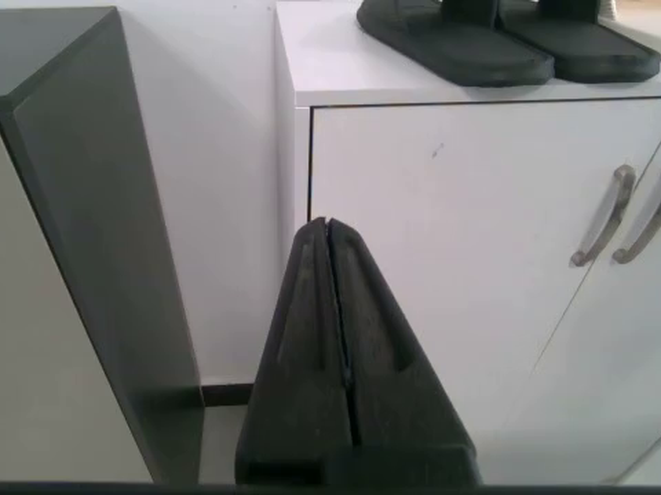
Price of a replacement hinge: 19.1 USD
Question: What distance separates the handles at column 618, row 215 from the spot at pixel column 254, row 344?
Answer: 59.1 centimeters

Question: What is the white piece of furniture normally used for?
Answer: Storing things

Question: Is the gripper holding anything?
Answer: No, it looks closed and empty

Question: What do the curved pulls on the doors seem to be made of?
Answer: They seem to be made of metal.

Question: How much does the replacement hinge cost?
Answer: 19.1 USD

